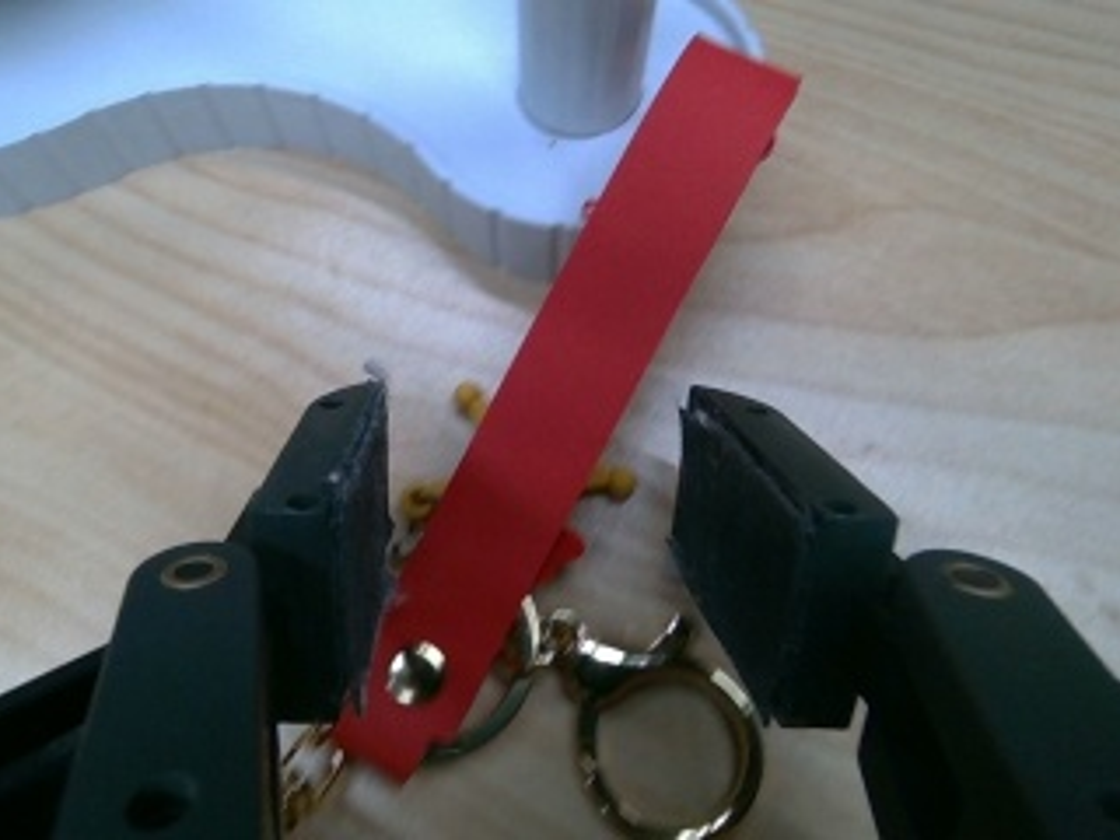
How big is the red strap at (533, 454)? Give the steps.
Physical size ≈ 10.5 cm
Opposite edges: (371, 761), (743, 59)
Size in the image = √((743 - 371)² + (761 - 59)²) = 794 px
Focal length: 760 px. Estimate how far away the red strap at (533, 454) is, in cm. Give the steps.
Depth = focal length · physical size / size in the image = 760 · 10.5 / 794 = 10.1 cm
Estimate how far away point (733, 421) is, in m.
0.084
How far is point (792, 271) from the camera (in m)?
0.122
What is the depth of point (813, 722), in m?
0.073
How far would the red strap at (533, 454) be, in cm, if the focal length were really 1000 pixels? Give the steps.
Depth = focal length · physical size / size in the image = 1000 · 10.5 / 794 = 13.2 cm
